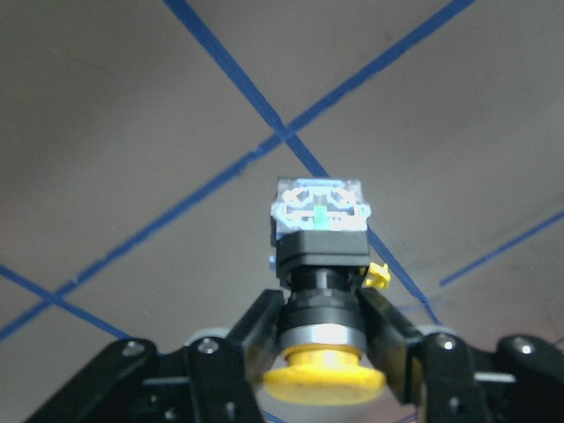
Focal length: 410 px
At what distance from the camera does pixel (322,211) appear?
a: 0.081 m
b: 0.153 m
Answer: b: 0.153 m
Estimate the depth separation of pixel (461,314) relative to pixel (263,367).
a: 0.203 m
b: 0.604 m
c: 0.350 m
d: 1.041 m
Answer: c: 0.350 m
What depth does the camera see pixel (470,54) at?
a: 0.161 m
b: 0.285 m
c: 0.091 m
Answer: b: 0.285 m
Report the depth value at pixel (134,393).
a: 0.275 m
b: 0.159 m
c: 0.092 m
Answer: c: 0.092 m
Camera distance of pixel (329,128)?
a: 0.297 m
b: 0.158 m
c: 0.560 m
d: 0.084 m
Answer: a: 0.297 m
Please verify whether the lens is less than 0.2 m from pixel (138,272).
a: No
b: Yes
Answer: a: No
